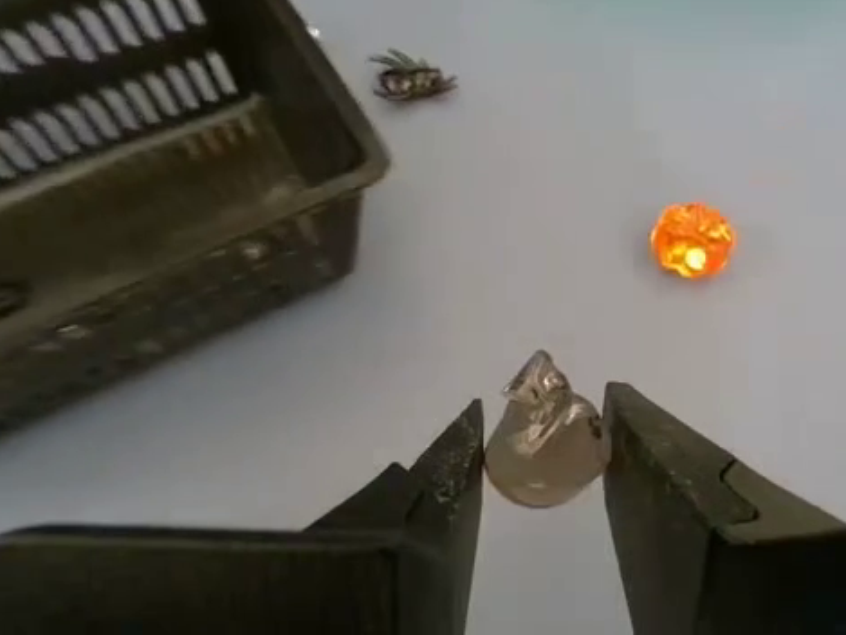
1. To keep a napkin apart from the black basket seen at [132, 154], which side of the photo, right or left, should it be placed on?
right
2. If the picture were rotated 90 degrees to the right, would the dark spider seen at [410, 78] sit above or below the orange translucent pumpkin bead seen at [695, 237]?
above
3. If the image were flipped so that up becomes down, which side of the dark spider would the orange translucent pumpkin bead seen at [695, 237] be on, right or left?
right
